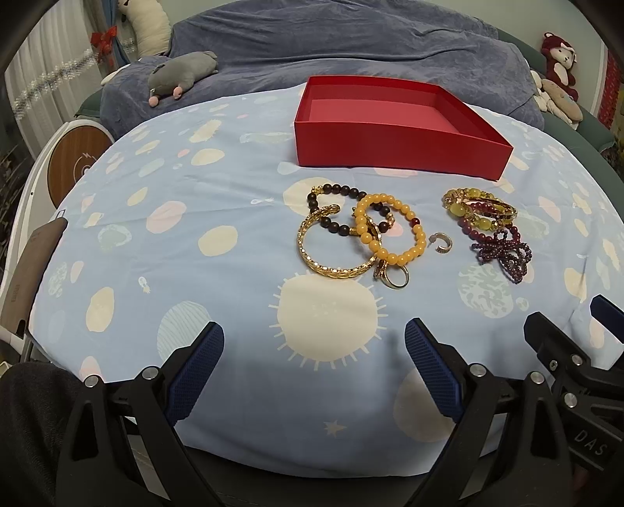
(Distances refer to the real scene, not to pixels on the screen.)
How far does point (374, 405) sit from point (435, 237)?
12.8 cm

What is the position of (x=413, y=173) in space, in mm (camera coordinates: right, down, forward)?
(102, -81, 219)

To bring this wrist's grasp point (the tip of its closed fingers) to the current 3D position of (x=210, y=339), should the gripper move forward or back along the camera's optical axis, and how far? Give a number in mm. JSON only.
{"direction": "back", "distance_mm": 30}

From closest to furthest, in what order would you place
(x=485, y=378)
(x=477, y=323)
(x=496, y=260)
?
(x=485, y=378) → (x=477, y=323) → (x=496, y=260)

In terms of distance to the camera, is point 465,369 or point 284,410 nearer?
point 465,369

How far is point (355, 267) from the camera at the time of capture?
160 mm

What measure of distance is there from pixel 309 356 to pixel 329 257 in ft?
0.228

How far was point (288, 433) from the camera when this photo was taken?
0.099 m

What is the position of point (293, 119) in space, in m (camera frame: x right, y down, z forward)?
(-0.029, -0.197, 0.316)

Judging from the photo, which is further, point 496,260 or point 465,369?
point 496,260

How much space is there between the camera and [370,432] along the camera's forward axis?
0.096m

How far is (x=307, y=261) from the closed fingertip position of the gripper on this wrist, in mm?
41

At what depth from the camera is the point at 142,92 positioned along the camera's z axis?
2.377 feet

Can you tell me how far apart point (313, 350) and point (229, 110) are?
448mm

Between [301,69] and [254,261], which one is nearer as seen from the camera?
[254,261]

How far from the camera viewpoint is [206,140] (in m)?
0.300

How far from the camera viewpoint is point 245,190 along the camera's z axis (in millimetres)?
217

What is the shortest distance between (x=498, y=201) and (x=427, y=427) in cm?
21.2

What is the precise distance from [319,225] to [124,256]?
0.188m

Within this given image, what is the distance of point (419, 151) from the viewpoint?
0.672 feet

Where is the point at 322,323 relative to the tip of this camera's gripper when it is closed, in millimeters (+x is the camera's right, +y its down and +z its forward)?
(6, 7, 7)

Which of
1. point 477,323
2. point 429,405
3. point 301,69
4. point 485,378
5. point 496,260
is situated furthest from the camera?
point 301,69

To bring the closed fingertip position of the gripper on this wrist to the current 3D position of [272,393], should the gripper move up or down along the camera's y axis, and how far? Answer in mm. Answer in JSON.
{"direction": "down", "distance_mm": 41}

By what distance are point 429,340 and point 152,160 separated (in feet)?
1.327

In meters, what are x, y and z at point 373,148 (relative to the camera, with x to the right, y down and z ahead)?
(0.059, -0.101, 0.209)

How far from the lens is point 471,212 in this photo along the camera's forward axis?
0.556ft

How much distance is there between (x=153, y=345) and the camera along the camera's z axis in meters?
0.130
